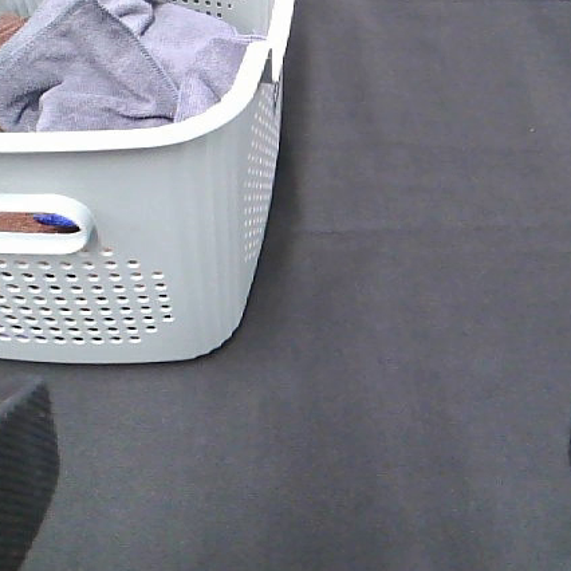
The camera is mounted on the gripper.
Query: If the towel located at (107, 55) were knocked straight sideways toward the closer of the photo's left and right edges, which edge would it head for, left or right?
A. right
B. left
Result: B
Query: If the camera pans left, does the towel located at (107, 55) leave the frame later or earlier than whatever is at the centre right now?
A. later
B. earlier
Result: A
